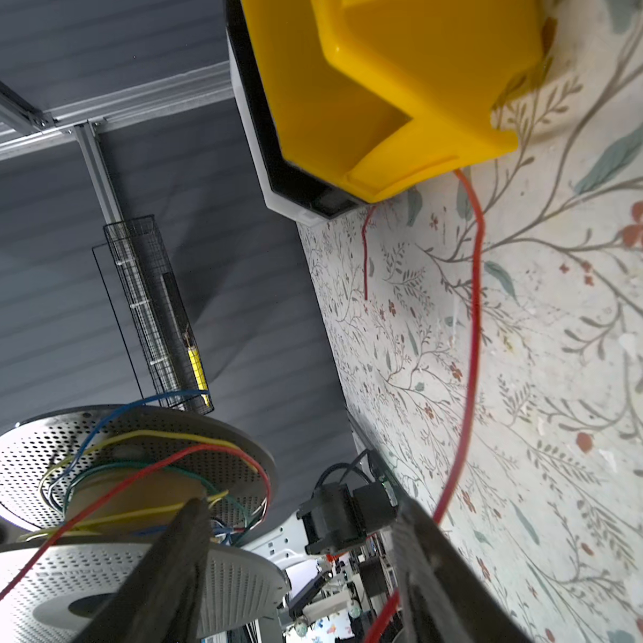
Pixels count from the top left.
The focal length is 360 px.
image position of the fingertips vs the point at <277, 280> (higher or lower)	lower
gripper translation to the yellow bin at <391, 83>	0.03 m right; 0.10 m up; 0.06 m forward
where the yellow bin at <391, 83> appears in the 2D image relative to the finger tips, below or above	above
